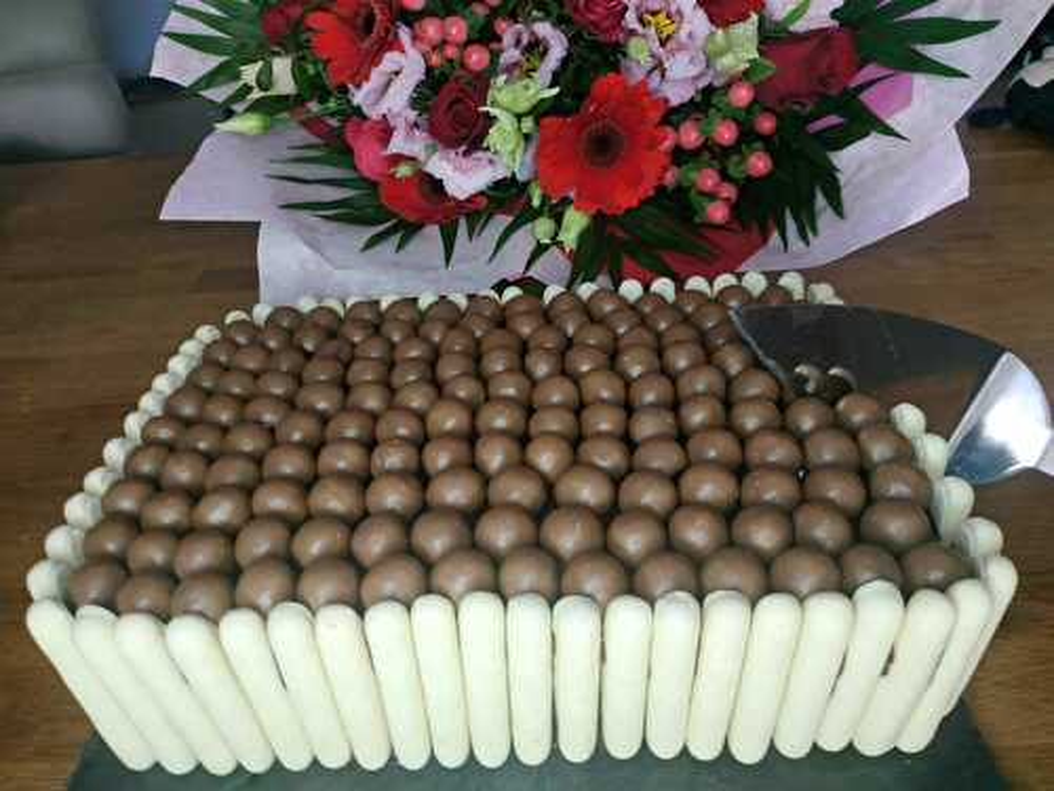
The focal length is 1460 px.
### Tell me the distance between the camera and the white chocolate stick located at column 441, row 678.
The white chocolate stick located at column 441, row 678 is at a depth of 20.1 inches.

